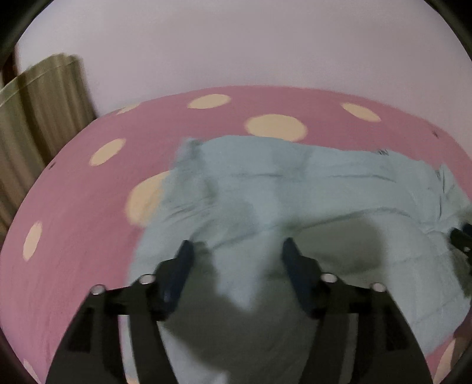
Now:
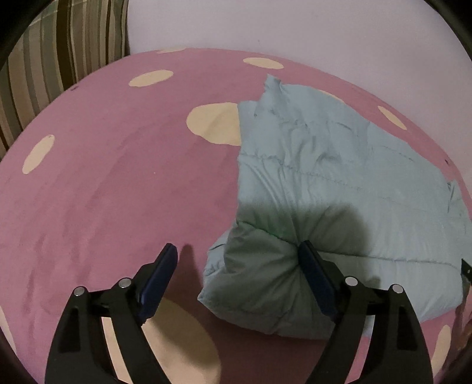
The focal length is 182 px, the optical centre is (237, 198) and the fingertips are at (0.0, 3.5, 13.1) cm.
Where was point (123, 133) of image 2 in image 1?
[85, 226]
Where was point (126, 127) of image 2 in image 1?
[86, 219]
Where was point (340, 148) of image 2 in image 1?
[255, 210]
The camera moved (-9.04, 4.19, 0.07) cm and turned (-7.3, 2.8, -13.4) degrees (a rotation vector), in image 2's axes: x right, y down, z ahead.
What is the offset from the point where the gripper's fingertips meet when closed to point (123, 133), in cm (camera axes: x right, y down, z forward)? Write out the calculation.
In image 1: (85, 226)
Lens distortion: too large to triangulate
Estimated depth ≈ 17.9 cm
Right of the camera ≈ -13.9 cm
Down from the camera ≈ -7.8 cm
From the fingertips = (right, down, depth) − fingertips = (-13.9, -7.8, 17.9) − (0.0, 3.5, 13.1) = (-13.9, -11.3, 4.8) cm
Between the fingers? no
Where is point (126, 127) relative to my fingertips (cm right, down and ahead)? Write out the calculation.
In image 1: (86, 219)
Lens distortion: too large to triangulate
Estimated depth ≈ 18.6 cm
Right of the camera ≈ -14.2 cm
Down from the camera ≈ -9.0 cm
From the fingertips = (right, down, depth) − fingertips = (-14.2, -9.0, 18.6) − (0.0, 3.5, 13.1) = (-14.2, -12.5, 5.5) cm
Between the fingers? no
